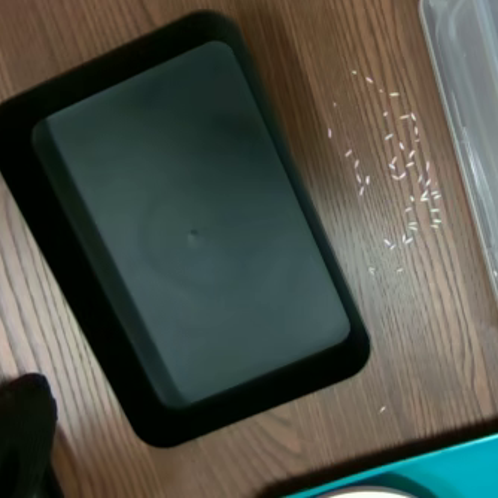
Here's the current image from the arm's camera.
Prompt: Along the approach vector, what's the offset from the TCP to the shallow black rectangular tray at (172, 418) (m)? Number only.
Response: 0.212

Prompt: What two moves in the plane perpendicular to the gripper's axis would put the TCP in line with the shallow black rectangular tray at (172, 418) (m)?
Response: left by 0.093, down by 0.234

